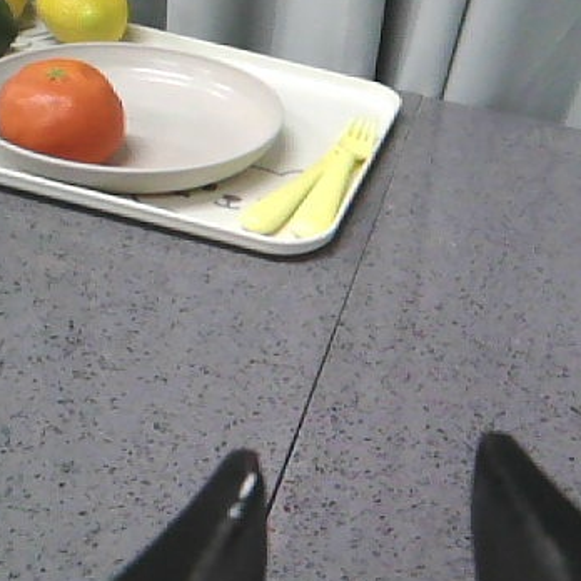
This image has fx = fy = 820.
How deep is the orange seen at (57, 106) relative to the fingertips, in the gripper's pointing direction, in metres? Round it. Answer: 0.37 metres
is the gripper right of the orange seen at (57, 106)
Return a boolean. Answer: true
